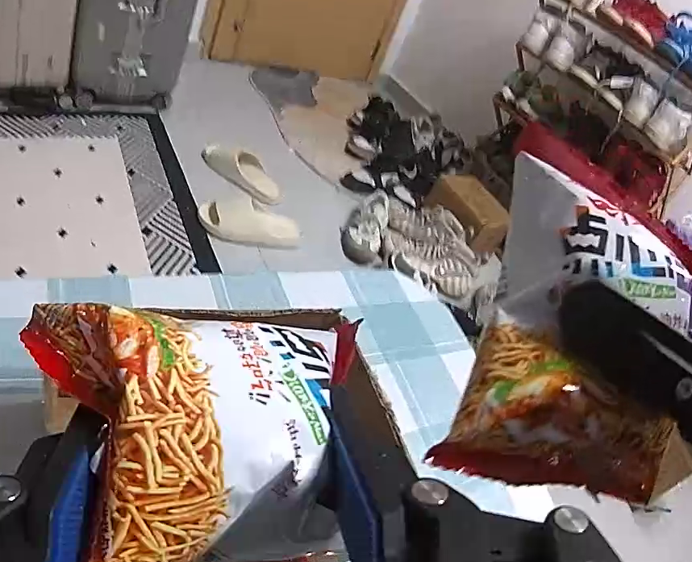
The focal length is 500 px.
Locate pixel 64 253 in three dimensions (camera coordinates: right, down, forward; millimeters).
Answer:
(-755, -75, 1192)

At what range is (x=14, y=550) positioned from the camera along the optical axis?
2.25 inches

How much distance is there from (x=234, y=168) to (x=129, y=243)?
580 mm

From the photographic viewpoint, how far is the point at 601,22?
1.59m

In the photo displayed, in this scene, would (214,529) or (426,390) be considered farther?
(426,390)

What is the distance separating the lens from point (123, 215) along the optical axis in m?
1.38

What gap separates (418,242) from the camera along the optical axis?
187.4 centimetres

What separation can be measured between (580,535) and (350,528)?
4.5cm

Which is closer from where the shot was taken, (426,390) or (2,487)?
(2,487)

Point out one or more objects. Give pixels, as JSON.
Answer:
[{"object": "cardboard box", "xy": [373, 407]}]

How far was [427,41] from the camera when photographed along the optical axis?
2.91 m

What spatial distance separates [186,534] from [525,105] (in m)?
2.19

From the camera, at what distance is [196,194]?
1.60 meters

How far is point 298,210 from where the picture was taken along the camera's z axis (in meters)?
1.78

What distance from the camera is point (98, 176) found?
4.755 feet

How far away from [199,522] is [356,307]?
0.57 meters

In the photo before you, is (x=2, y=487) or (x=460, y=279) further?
(x=460, y=279)

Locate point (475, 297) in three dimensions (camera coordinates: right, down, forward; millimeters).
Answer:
(483, 62, 1799)
